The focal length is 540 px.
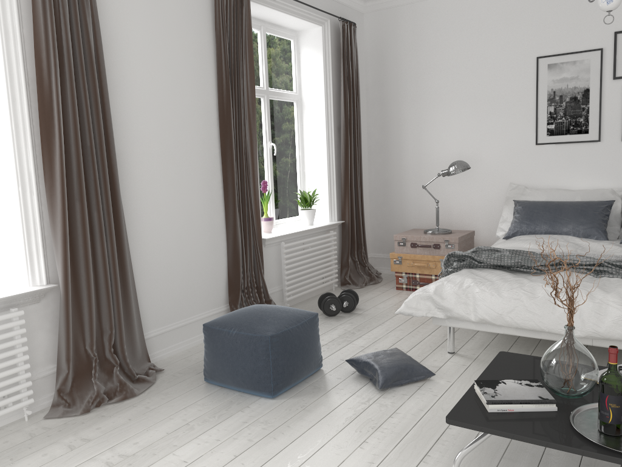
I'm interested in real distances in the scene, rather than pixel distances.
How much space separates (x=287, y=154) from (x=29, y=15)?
2897mm

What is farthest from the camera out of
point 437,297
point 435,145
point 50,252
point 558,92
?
point 435,145

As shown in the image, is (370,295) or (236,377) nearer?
(236,377)

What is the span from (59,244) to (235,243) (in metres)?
1.48

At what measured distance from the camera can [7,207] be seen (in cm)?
294

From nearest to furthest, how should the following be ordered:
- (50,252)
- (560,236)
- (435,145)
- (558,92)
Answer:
(50,252) → (560,236) → (558,92) → (435,145)

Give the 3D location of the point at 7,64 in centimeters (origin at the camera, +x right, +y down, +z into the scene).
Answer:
(-157, -88, 279)

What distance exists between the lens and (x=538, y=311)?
10.0ft

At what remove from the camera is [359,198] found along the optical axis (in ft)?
18.8

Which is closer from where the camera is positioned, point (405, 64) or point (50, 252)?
point (50, 252)

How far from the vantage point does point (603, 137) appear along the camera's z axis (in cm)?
482

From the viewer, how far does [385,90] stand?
5905mm

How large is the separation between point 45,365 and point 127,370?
0.44m

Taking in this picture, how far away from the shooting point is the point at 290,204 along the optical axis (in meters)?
5.51

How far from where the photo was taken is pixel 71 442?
258 cm

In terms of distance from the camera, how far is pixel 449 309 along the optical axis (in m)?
3.34

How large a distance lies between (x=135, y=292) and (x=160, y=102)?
1266 mm

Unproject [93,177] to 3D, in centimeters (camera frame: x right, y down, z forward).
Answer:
(-122, -31, 302)

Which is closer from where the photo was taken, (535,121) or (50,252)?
(50,252)

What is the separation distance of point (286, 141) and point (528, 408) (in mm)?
3881

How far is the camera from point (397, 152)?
592 centimetres

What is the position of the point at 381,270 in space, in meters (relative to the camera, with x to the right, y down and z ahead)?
(0.81, 0.43, 6.19)

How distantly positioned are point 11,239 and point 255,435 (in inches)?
67.2
